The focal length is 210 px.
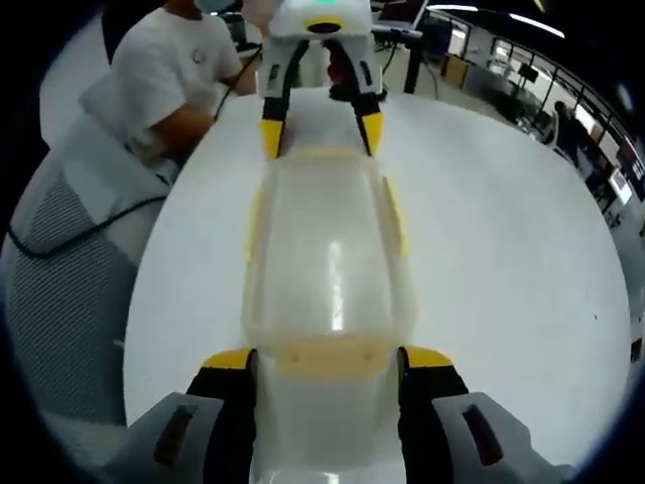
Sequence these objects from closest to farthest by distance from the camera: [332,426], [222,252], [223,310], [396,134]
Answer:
[332,426]
[223,310]
[222,252]
[396,134]

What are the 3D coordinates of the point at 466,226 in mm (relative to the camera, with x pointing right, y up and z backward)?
(135, 21, -172)

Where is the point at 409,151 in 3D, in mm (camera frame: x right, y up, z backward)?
(102, 117, -226)

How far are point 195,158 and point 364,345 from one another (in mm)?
289

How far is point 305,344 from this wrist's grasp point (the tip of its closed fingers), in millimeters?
24

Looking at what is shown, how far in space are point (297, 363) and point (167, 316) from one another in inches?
4.44

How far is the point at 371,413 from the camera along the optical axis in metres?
0.103

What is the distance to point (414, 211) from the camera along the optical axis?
0.179 metres

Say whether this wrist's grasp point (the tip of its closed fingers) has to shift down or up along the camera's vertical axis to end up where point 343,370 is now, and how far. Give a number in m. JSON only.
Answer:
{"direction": "down", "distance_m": 0.021}

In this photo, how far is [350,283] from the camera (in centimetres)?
14.6

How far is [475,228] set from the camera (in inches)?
6.74

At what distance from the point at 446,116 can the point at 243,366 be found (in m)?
0.466

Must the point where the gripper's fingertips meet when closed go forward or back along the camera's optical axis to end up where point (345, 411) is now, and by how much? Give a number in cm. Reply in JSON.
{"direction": "back", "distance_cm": 2.3}

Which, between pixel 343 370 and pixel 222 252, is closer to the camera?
pixel 343 370

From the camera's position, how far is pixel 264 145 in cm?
23.1

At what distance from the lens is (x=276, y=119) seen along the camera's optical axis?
0.584ft

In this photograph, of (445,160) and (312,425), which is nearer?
(312,425)

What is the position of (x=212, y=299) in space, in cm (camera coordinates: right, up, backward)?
(-8.5, -3.8, -14.0)

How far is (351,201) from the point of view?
0.183m

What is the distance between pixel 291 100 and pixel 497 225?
0.363 meters

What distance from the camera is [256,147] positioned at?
229mm

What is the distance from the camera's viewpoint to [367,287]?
145mm

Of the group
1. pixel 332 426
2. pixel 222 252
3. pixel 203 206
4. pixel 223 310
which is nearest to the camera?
pixel 332 426

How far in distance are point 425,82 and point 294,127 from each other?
399.0 cm

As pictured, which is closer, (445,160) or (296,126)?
(445,160)

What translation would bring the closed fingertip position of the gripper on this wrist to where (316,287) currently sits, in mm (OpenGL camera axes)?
(-17, 28, -17)

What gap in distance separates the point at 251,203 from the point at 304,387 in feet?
0.514
